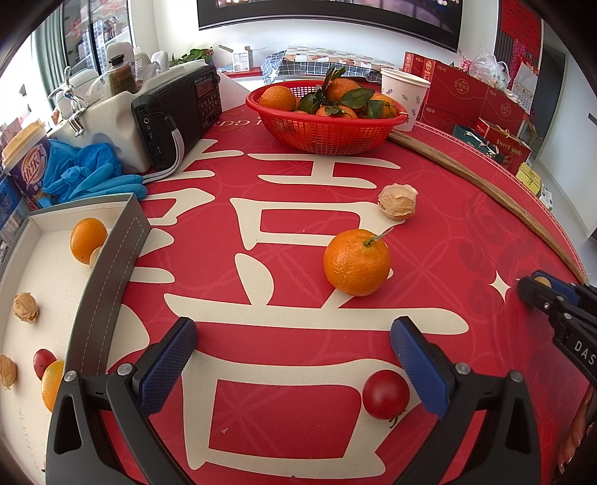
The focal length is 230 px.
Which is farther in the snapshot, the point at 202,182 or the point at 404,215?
the point at 202,182

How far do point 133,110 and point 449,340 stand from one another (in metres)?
0.298

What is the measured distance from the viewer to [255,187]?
0.179 m

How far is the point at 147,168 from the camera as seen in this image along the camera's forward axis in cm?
19.7

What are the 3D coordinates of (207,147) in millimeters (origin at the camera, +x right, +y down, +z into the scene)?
(-96, -121, 225)

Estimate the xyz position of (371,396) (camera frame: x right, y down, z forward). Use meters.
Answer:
(0.033, 0.060, 0.080)

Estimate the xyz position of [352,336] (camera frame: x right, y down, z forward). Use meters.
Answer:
(0.031, 0.042, 0.110)

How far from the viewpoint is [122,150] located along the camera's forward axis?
168 millimetres

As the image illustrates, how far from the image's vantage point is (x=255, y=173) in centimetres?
19.1

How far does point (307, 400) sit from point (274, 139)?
24.1 cm

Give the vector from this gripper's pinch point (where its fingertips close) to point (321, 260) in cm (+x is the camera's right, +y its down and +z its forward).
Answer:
(1.8, -3.2, 0.7)

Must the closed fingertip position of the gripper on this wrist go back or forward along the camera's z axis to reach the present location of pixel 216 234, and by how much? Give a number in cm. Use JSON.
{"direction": "forward", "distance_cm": 2.0}

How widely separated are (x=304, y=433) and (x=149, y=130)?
0.823 feet

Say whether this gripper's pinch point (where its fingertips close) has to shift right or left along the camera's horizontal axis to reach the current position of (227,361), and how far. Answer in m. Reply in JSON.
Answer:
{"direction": "left", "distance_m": 0.032}

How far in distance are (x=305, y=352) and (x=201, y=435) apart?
6.9 centimetres

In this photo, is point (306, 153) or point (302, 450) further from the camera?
point (306, 153)

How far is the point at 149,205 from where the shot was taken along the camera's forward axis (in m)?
0.171

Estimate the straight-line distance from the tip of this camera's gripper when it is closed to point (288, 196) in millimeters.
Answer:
90

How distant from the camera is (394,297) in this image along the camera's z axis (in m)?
0.122

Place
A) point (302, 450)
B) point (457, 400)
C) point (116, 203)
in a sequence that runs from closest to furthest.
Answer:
1. point (457, 400)
2. point (302, 450)
3. point (116, 203)

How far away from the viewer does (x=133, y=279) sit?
129 millimetres

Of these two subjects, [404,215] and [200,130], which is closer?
[404,215]

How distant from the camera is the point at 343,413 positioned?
0.087 meters

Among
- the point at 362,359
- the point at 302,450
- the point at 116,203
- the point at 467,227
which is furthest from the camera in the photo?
the point at 467,227

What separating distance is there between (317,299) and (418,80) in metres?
0.292

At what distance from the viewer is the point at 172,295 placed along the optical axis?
0.403 ft

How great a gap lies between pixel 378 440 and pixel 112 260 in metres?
0.176
